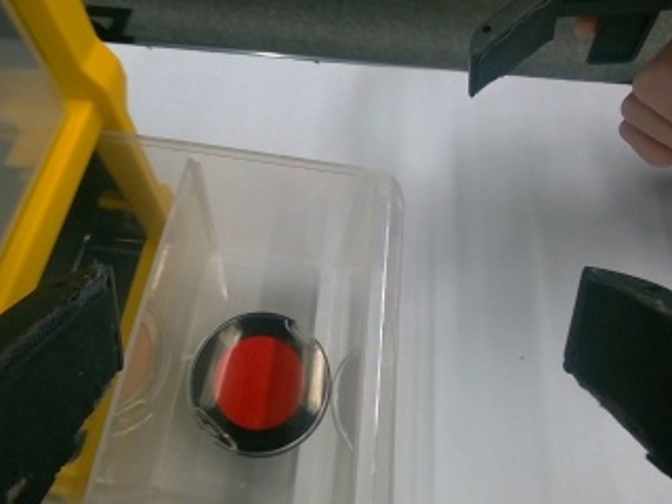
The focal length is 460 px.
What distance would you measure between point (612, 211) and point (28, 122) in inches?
12.10

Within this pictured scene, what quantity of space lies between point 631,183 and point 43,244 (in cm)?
32.6

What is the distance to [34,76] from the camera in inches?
5.21

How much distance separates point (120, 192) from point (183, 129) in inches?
4.49

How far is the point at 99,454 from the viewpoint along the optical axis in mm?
119

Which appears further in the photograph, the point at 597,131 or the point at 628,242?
the point at 597,131

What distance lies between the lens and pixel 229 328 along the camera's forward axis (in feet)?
0.682

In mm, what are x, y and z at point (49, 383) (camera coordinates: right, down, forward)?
(-41, 19, 62)

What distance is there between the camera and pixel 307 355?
20.6 centimetres

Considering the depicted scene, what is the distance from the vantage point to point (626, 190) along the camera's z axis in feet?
0.980

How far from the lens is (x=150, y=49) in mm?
326

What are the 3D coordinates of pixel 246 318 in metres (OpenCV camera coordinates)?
(-0.042, 0.031, 0.211)

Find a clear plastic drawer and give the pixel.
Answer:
(299, 232)

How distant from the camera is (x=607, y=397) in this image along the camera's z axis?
3.18 inches

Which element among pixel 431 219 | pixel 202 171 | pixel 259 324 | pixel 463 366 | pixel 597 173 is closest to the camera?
pixel 202 171

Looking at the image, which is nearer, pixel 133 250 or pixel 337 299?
pixel 133 250

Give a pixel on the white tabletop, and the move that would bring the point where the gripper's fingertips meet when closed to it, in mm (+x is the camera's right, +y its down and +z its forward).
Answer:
(509, 242), offset (100, -13, 161)

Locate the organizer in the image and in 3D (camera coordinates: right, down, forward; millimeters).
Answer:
(82, 95), at (-86, -53, 148)

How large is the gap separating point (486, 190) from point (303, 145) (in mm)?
118

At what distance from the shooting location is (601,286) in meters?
0.080
